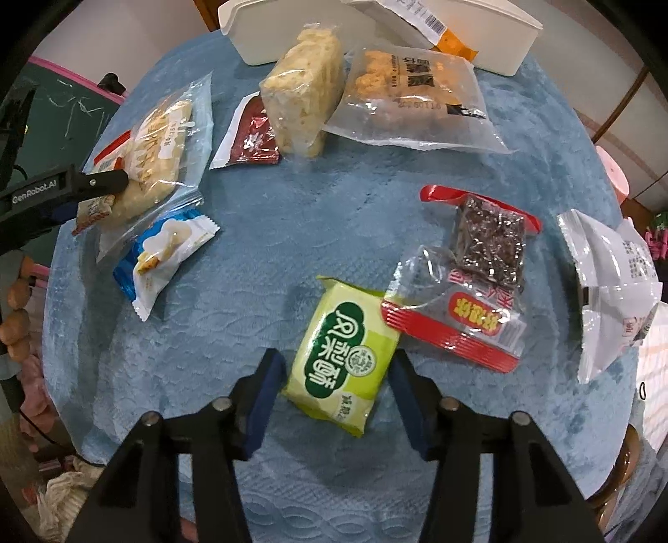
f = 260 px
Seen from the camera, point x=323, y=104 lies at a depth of 11 cm.
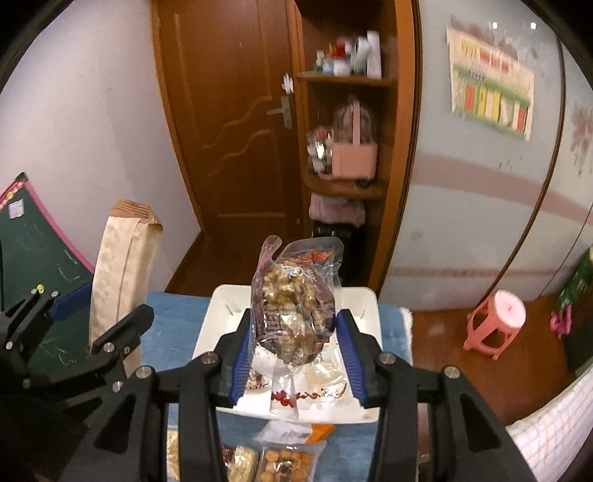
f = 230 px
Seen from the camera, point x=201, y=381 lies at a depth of 6 cm.
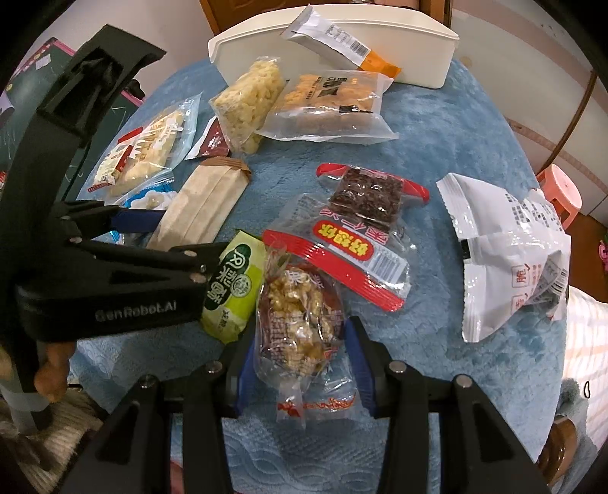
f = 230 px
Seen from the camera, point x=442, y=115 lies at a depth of 18 cm.
